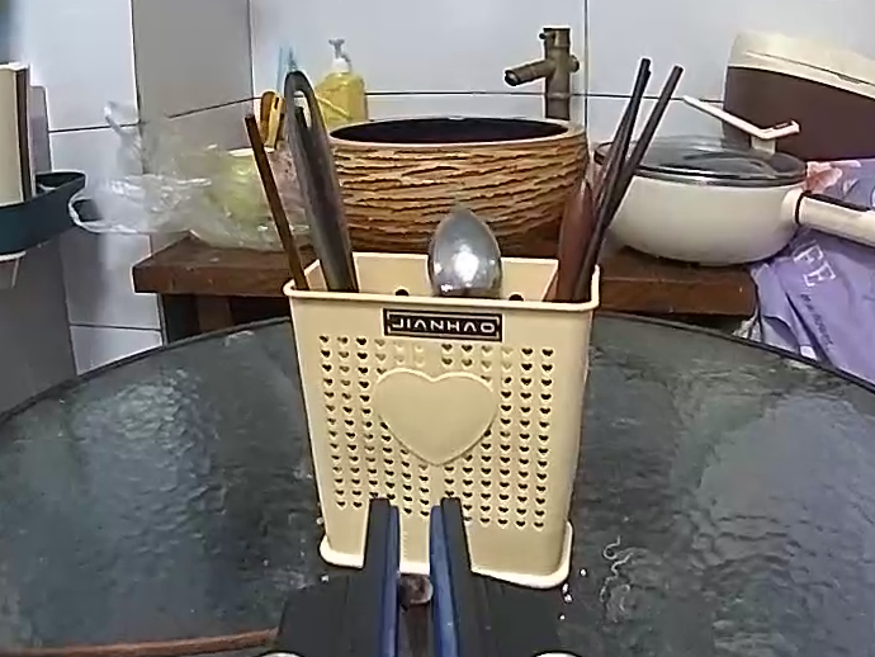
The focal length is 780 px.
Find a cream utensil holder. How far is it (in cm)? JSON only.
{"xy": [426, 400], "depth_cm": 36.3}
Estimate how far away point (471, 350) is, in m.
0.348
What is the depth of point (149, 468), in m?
0.517
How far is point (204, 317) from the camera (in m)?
1.037
